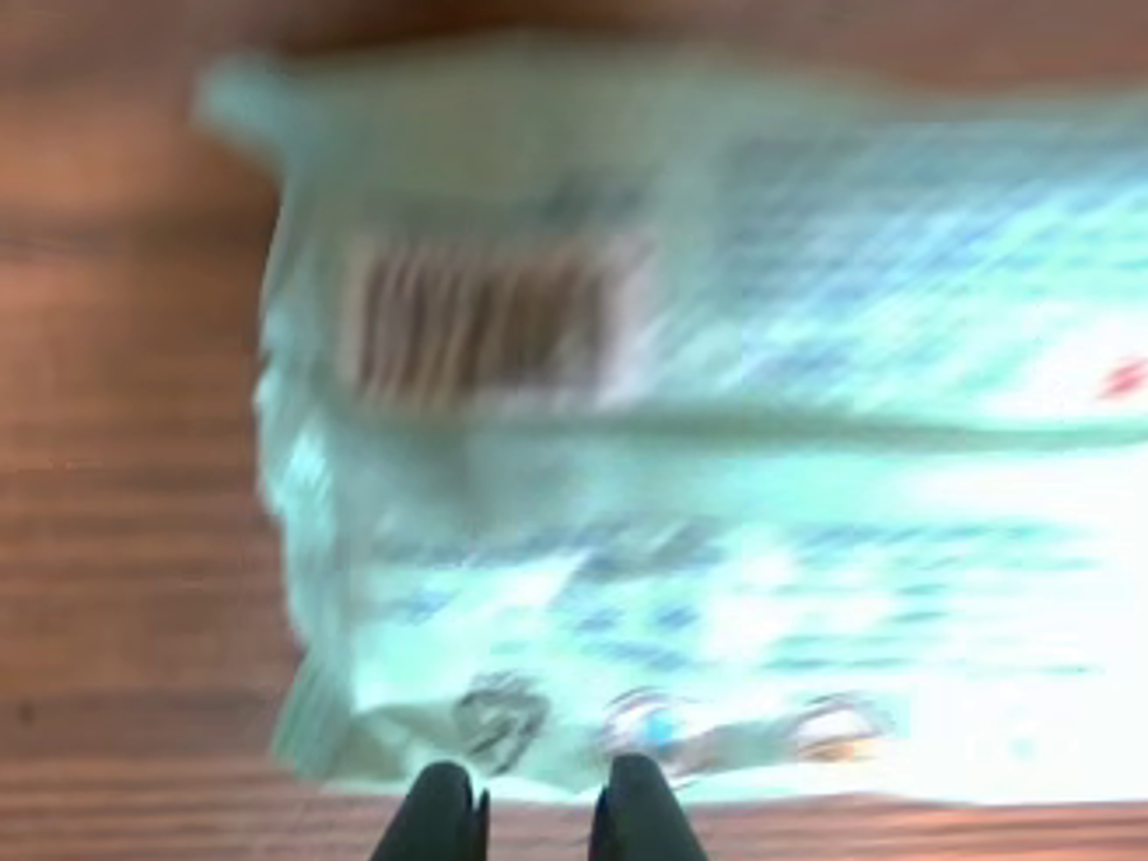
### Find the true width of the barcode located at [484, 323]. (Unit: cm)
1.5 centimeters

### Estimate the distance from the camera to the packet located at [894, 439]. (Unit: cm)
12.1 centimeters

### How long is the barcode located at [484, 323] in reality in cm?
3.0 centimeters

### How far is the barcode located at [484, 323] from me, looking through this camera in cm?
11.6 centimeters

